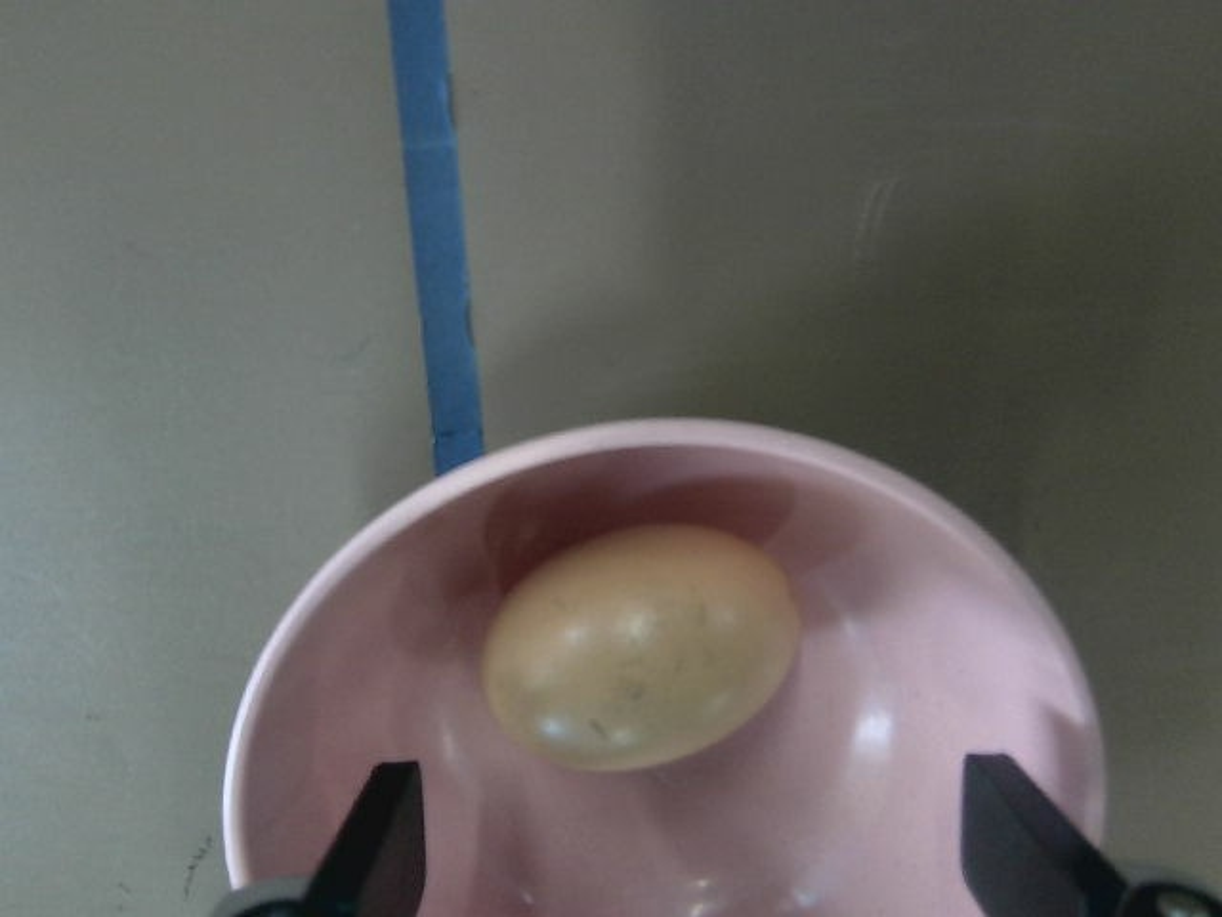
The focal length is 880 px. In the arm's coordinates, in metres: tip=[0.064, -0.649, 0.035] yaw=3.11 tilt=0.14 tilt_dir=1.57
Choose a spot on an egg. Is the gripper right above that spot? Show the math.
Egg: at (646, 640)
Where the gripper would land: (683, 772)
Error right in the picture ≈ -0.007 m
Error up in the picture ≈ 0.028 m
Picture right, in the arm's axes = (cos(yaw), sin(yaw)) = (cos(3.11), sin(3.11)) = (-1.000, 0.032)
Picture up, in the arm's axes = (-sin(yaw), cos(yaw)) = (-0.032, -1.000)
Move = error right * picture right + error up * picture up = -0.007 * (-1.000, 0.032) + 0.028 * (-0.032, -1.000) = (0.006, -0.028) m
Goal = tip + move = (0.064, -0.649) + (0.006, -0.028) = (0.070, -0.677) m
Length of the move = sqrt(0.006^2 + (-0.028)^2) = 0.029 m
Lined up (within 0.02 m)? 0.029 >= 0.02, so no
